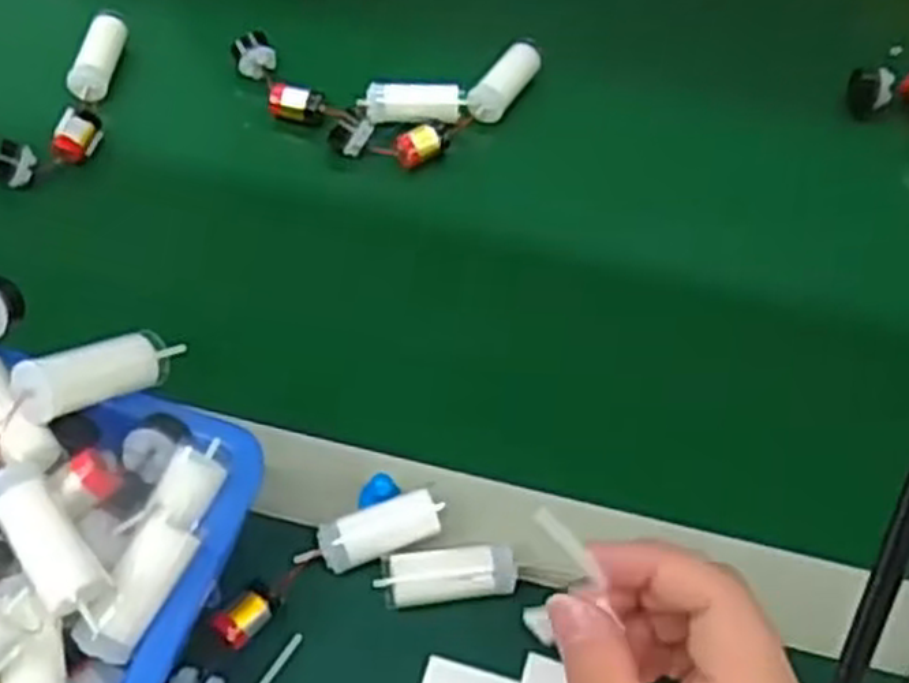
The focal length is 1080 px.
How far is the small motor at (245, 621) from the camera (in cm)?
41.1
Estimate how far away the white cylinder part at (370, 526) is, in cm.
42.5
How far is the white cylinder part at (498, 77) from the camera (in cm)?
59.0
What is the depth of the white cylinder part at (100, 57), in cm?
59.2
